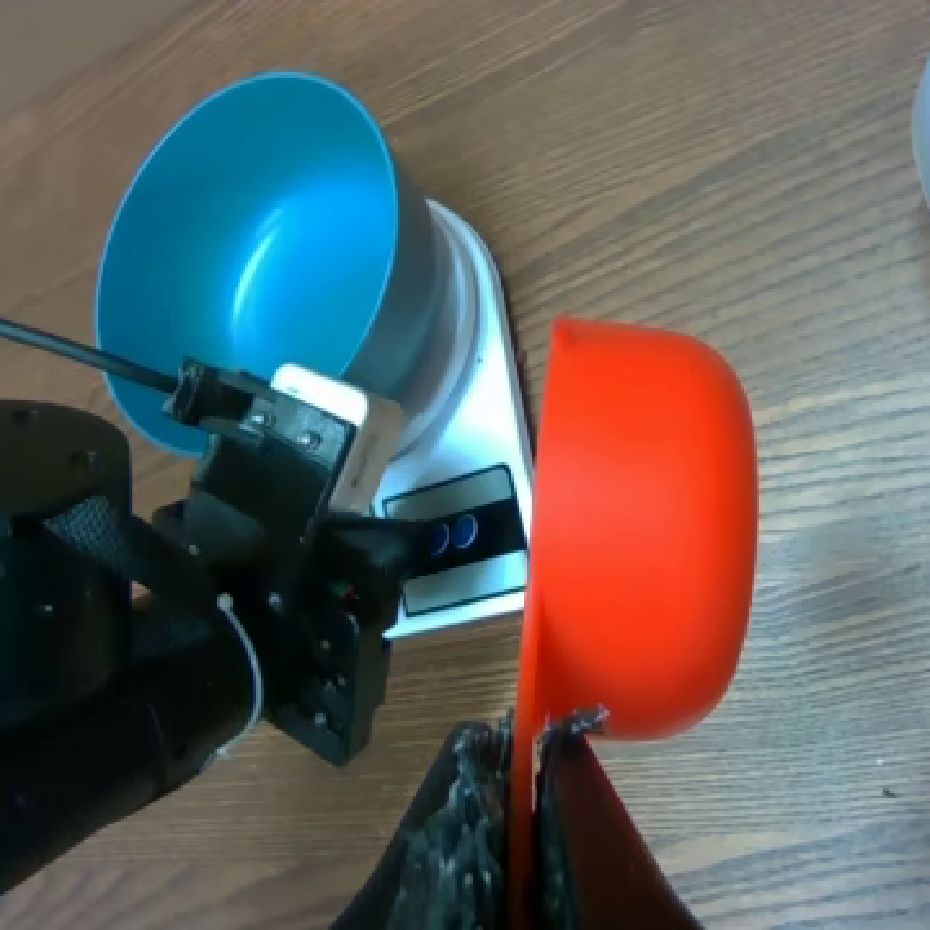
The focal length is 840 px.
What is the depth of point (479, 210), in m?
0.43
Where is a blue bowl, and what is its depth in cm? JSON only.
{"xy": [267, 272], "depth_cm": 41.9}
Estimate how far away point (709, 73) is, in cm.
38.5
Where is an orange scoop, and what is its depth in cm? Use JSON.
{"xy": [629, 559], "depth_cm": 10.0}
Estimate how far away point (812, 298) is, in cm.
34.6
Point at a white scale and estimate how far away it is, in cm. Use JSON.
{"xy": [455, 486], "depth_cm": 37.8}
